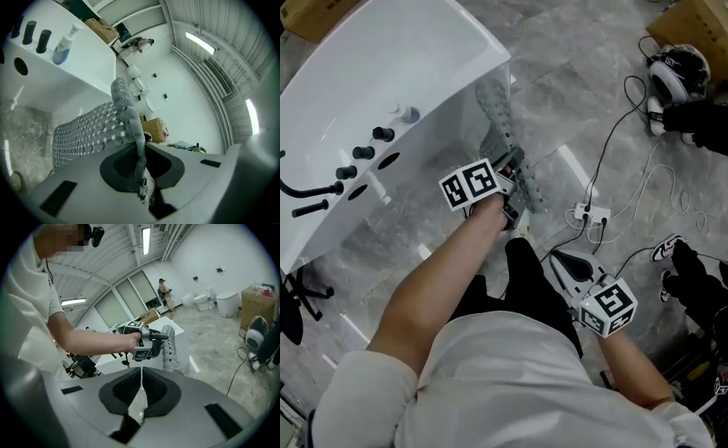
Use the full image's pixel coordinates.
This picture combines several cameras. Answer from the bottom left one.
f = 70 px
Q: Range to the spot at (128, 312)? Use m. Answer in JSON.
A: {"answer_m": 3.330}
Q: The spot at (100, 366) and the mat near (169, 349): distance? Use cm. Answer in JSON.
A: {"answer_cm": 113.9}
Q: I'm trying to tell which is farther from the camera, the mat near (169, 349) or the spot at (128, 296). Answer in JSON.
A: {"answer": "spot at (128, 296)"}
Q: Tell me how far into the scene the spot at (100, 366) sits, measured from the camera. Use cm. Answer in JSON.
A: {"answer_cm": 92.9}
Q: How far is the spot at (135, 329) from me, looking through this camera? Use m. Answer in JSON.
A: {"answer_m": 0.250}
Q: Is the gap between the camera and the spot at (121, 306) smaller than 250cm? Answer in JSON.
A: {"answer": false}
